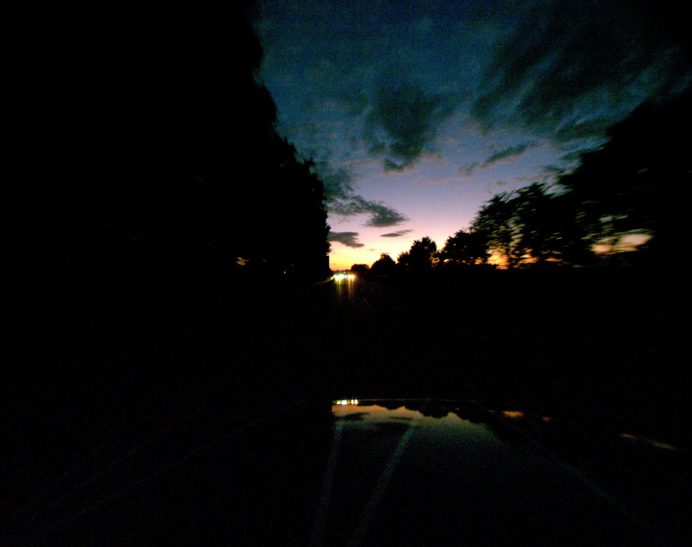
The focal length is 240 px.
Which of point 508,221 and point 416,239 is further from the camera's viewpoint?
point 416,239

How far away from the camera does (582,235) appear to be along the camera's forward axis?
22.6 m

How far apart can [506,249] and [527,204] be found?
690 cm

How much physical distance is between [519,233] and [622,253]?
868 cm

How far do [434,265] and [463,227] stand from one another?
29950 millimetres

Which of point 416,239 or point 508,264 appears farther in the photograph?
point 416,239

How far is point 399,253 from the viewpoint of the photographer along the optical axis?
253ft

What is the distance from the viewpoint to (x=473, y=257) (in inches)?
1553

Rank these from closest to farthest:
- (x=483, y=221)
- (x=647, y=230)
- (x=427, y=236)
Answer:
(x=647, y=230) → (x=483, y=221) → (x=427, y=236)

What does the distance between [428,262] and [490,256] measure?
2448cm

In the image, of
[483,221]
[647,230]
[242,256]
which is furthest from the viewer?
[483,221]

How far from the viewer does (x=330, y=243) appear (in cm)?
3246

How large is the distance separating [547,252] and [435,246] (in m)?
34.2

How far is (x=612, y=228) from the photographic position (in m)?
19.9

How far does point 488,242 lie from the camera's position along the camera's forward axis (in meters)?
32.3

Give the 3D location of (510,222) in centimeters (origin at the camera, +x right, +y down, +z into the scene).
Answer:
(2104, -690, 3133)

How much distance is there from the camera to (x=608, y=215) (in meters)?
17.6

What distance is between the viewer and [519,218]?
28260 mm

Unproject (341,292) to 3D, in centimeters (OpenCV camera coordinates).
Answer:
(-56, 146, 2159)

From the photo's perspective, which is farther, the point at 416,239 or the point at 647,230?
the point at 416,239

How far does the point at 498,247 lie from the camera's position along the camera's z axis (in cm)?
3266

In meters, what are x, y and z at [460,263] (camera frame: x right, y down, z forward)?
(22.54, -2.55, 48.43)

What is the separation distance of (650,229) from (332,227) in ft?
108
